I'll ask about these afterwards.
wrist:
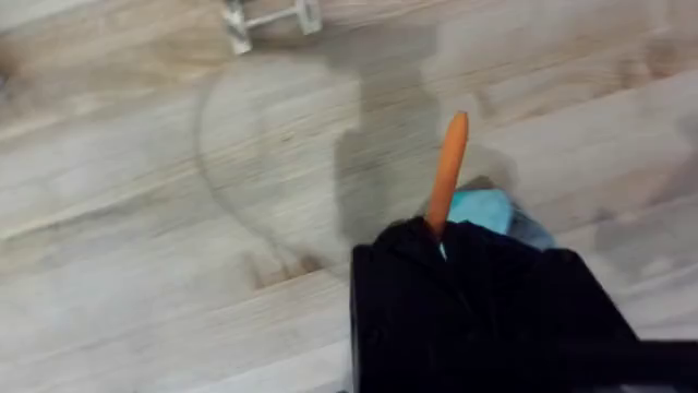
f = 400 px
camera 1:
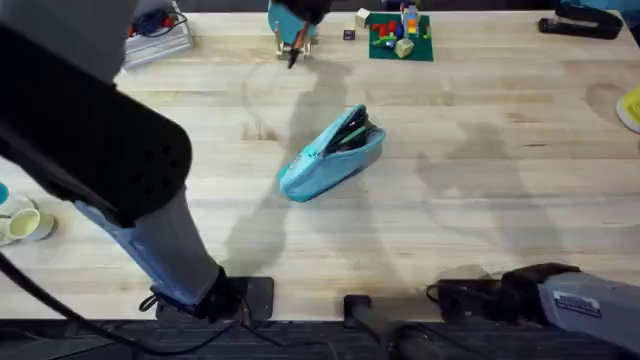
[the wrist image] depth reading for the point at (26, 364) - 44.5 centimetres
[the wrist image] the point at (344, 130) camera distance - 41.0 centimetres
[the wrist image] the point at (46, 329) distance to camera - 43.8 centimetres
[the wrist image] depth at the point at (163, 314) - 44.2 centimetres
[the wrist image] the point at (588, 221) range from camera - 44.6 centimetres
